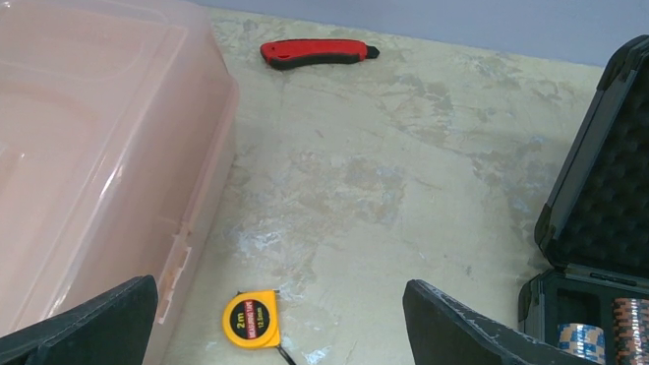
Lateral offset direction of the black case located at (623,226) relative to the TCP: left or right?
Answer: right
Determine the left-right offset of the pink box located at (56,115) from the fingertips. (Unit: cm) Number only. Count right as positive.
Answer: -16
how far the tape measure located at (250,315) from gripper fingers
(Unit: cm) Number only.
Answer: 29
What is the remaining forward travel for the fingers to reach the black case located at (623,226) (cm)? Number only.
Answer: 18
